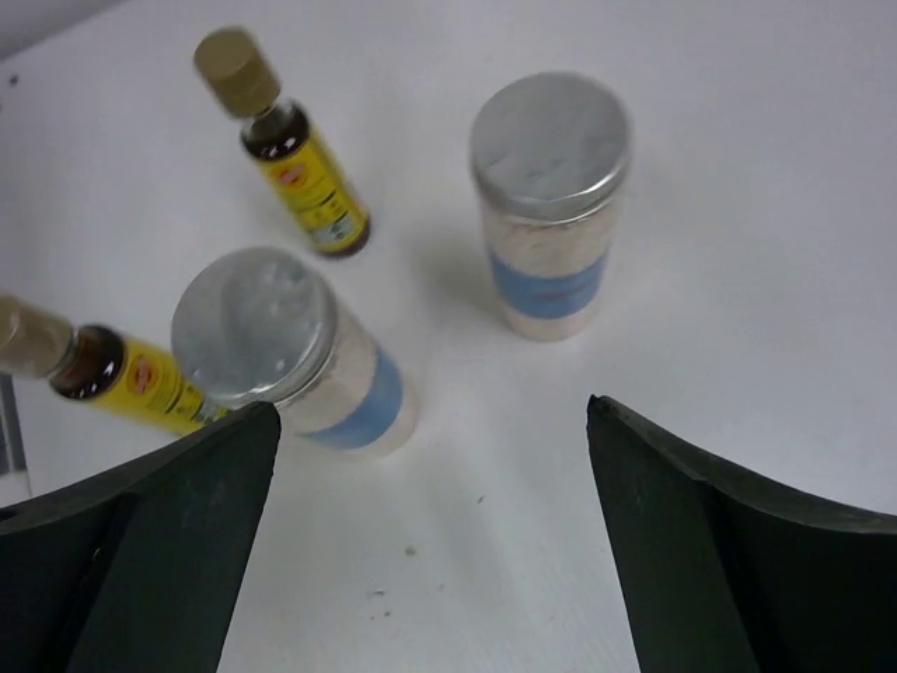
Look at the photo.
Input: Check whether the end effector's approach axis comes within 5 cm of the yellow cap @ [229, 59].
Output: no
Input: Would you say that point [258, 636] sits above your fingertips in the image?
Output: No.
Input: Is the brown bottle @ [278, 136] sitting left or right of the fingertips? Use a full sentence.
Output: Horizontally, the brown bottle @ [278, 136] is offset from the gripper to the left.
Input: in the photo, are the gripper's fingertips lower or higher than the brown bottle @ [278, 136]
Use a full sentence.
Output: In the photo, the gripper's fingertips appear lower than the brown bottle @ [278, 136].
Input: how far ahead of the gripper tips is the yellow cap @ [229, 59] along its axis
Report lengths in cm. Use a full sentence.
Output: The approach-axis offset between the TCP and the yellow cap @ [229, 59] is 15.6 cm.
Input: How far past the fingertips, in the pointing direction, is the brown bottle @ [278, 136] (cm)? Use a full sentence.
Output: Ignoring sideways offset, the brown bottle @ [278, 136] is ahead of the fingertips along the gripper's pointing direction by 16.3 cm.
